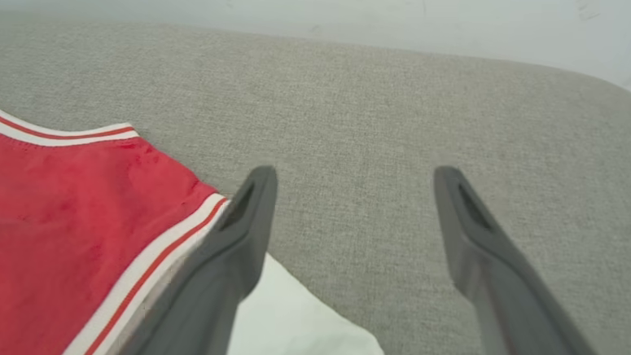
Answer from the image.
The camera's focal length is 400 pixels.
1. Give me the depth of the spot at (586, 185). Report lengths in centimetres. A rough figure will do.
25 cm
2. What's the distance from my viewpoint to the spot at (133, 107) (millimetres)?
286 mm
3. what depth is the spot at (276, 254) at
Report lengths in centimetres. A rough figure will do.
21 cm
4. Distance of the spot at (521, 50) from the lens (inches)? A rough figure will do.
20 in
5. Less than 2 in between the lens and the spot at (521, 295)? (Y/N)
N
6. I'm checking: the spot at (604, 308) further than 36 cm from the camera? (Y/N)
N
